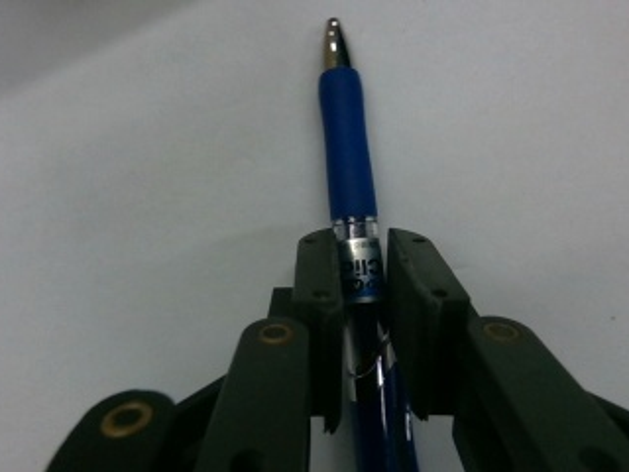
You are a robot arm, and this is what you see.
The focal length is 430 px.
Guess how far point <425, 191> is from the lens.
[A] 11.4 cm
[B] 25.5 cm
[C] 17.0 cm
A
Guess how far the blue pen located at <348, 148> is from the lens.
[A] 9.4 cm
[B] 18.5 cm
A
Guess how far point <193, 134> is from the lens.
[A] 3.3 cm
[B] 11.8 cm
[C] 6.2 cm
B
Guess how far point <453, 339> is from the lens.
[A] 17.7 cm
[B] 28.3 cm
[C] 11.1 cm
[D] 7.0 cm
D
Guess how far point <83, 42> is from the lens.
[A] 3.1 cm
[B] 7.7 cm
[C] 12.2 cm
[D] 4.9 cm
C
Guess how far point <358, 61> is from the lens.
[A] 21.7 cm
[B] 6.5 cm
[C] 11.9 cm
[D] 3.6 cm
C
